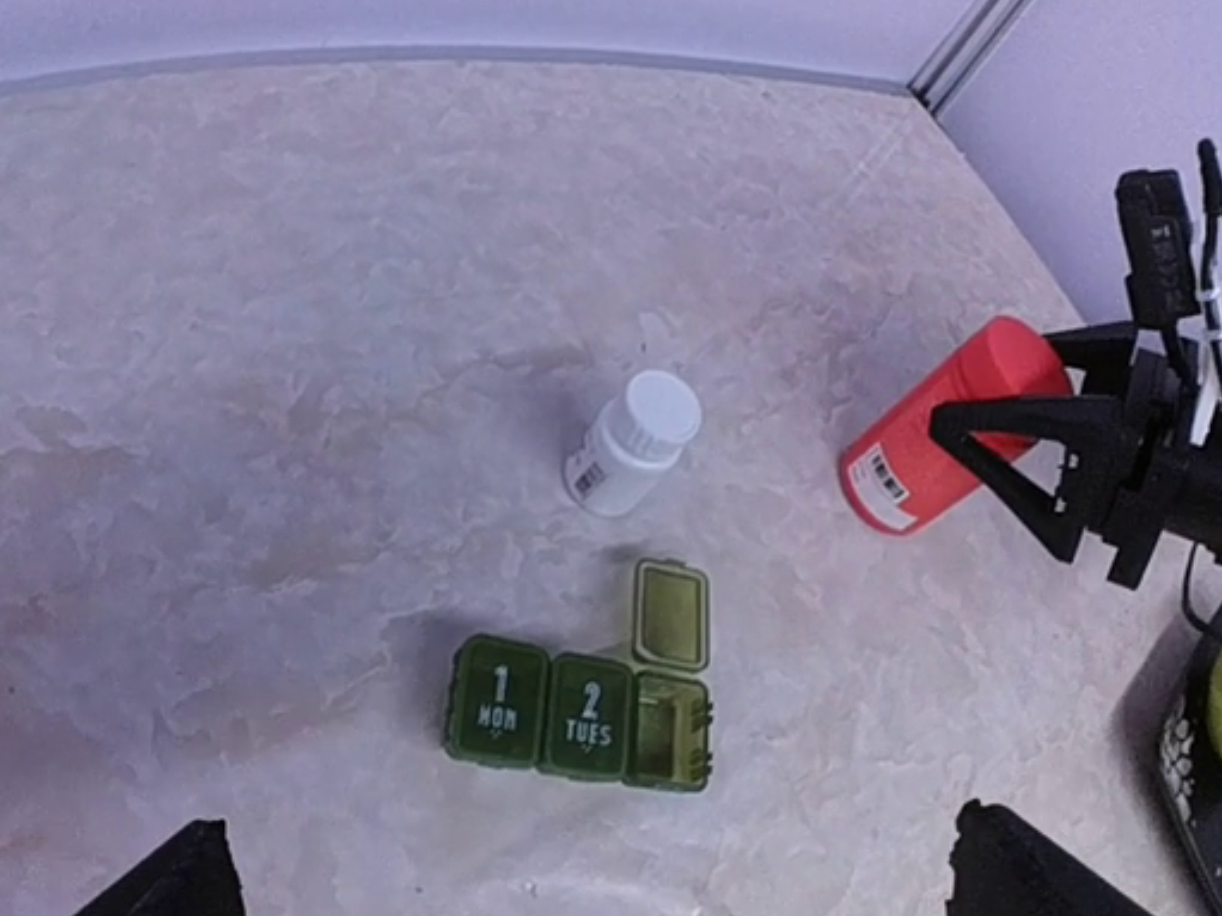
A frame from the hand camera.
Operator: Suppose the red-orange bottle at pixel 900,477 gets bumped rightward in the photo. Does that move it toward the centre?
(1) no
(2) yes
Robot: (1) no
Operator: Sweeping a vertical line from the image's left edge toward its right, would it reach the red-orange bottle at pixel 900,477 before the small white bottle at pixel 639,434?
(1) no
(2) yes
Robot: (1) no
